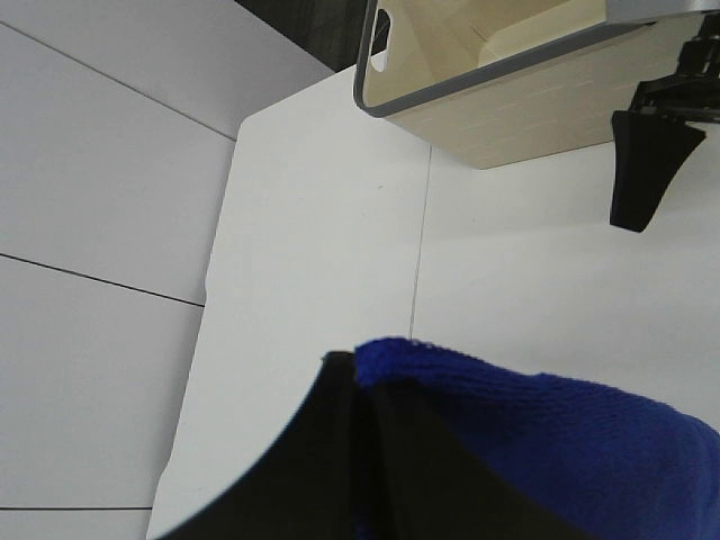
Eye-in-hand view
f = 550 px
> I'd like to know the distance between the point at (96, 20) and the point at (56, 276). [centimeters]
50.3
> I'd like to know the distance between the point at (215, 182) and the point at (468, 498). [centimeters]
125.0
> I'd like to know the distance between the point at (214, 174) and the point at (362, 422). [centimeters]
121.3
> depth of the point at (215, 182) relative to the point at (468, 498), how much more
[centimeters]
119.2
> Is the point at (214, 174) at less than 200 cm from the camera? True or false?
True
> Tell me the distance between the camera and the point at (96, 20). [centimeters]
109.4
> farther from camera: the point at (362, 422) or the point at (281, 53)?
point at (281, 53)
